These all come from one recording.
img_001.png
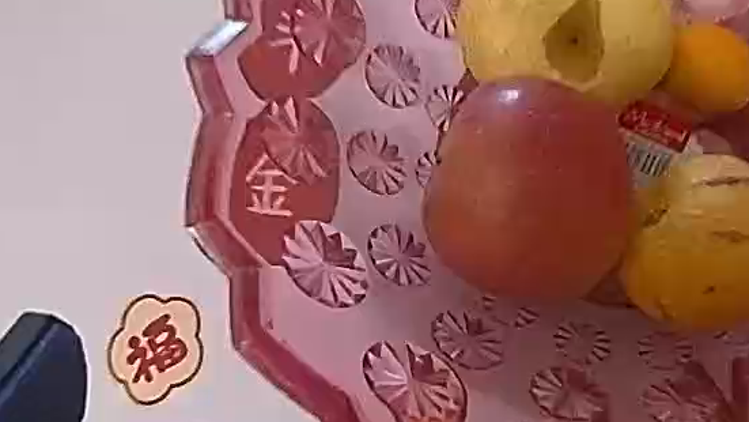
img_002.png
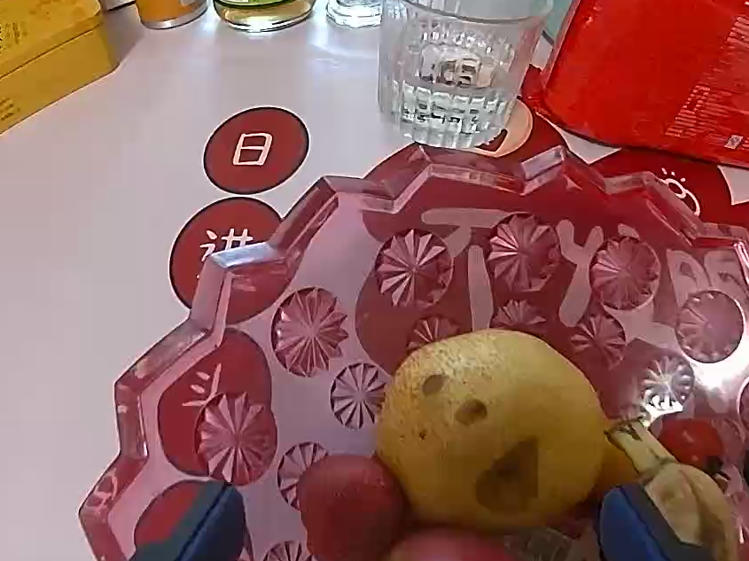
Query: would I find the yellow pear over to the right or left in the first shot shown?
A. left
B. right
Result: B. right
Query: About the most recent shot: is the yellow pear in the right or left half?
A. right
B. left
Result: A. right
